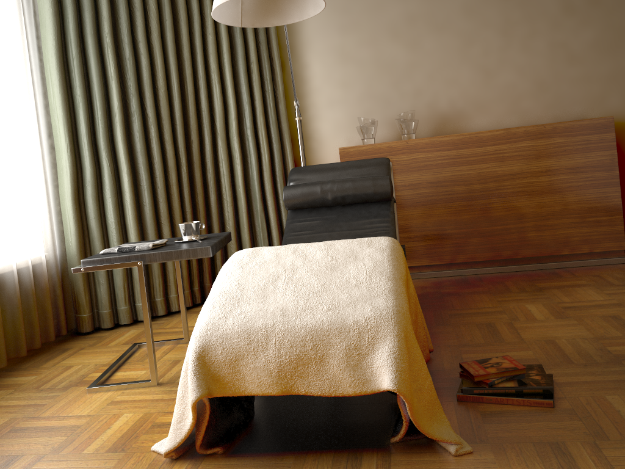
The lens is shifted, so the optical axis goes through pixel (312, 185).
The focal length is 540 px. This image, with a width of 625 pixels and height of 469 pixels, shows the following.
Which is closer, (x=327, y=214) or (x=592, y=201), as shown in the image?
(x=327, y=214)

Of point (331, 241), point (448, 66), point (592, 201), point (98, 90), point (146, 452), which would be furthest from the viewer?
point (448, 66)

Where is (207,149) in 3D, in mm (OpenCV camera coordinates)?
(-676, -233, 3482)

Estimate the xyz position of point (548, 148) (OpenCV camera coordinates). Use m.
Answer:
(1.45, -0.23, 3.31)

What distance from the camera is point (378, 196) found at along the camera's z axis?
8.96ft

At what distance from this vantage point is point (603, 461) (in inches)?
50.9

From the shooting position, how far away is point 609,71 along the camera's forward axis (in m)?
3.64

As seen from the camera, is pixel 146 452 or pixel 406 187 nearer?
pixel 146 452

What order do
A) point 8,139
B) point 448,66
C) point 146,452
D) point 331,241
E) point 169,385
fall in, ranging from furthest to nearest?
point 448,66
point 8,139
point 169,385
point 331,241
point 146,452

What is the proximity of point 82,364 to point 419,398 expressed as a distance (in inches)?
67.6

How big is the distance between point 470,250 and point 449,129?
912 millimetres

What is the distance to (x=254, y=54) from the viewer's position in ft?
12.0

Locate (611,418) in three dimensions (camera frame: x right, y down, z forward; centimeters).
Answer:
(83, 64, 149)

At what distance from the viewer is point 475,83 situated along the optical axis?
3.78 metres

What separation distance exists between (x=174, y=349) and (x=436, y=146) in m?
1.96

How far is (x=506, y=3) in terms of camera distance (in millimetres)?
3723

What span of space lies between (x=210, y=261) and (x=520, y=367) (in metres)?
2.29

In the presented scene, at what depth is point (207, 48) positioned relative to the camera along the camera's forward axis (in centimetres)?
350

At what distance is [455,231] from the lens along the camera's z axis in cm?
342

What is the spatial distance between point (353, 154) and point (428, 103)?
76 cm

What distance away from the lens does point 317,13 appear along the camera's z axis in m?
2.23

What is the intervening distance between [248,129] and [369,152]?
2.70ft
